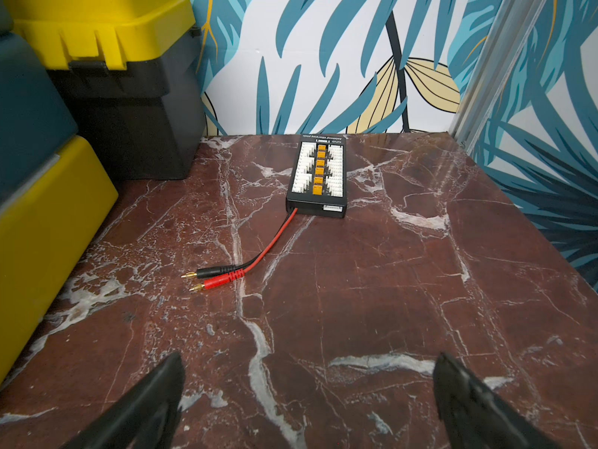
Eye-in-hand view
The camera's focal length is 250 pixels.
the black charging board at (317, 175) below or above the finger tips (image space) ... above
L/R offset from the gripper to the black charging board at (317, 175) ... right by 1.0cm
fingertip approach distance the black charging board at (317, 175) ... 23.3cm
